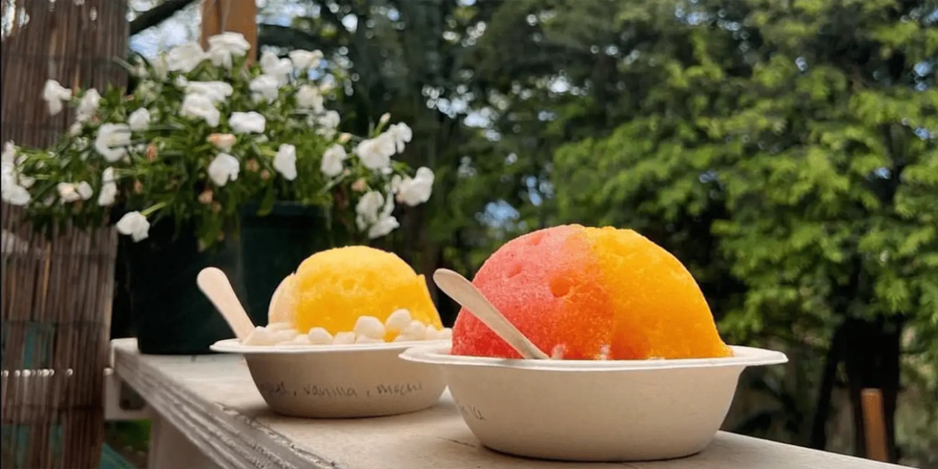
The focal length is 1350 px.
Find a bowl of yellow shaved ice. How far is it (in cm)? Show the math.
Position in the image: (345, 337)
Edges: (212, 349), (437, 315)
Size in the image = √((437 − 212)² + (349 − 315)²) = 228 px
Real size ≈ 12.1 cm
Distance = focal length × real size ÷ size in the image = 1350 × 12.1 ÷ 228 = 71.6 cm
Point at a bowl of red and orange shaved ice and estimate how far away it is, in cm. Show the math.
Position in the image: (595, 352)
Edges: (409, 349), (786, 360)
Size in the image = √((786 − 409)² + (360 − 349)²) = 377 px
Real size ≈ 15.7 cm
Distance = focal length × real size ÷ size in the image = 1350 × 15.7 ÷ 377 = 56.2 cm
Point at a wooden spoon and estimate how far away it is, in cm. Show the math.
Position in the image: (486, 312)
Edges: (436, 270), (545, 359)
Size in the image = √((545 − 436)² + (359 − 270)²) = 141 px
Real size ≈ 5.7 cm
Distance = focal length × real size ÷ size in the image = 1350 × 5.7 ÷ 141 = 54.6 cm
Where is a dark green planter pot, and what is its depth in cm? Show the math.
Position in the image: (181, 263)
Edges: (115, 310), (323, 224)
Size in the image = √((323 − 115)² + (310 − 224)²) = 225 px
Real size ≈ 19.1 cm
Distance = focal length × real size ÷ size in the image = 1350 × 19.1 ÷ 225 = 114.6 cm
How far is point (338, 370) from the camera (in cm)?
69.9
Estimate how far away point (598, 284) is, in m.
0.564
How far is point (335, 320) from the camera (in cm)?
71.7
